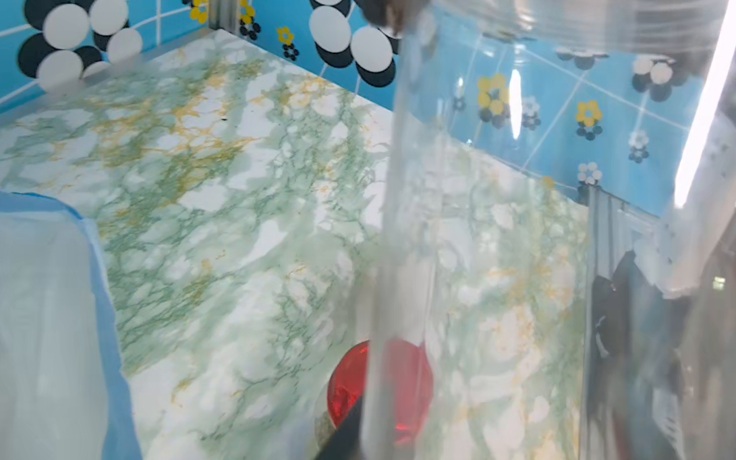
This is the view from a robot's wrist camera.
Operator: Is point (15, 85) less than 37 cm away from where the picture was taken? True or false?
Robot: False
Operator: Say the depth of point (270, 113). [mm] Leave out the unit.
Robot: 736
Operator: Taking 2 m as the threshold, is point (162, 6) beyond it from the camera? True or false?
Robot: False
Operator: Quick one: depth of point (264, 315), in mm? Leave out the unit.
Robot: 521
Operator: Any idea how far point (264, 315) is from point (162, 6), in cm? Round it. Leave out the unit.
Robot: 53
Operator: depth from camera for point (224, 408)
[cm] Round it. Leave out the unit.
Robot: 46
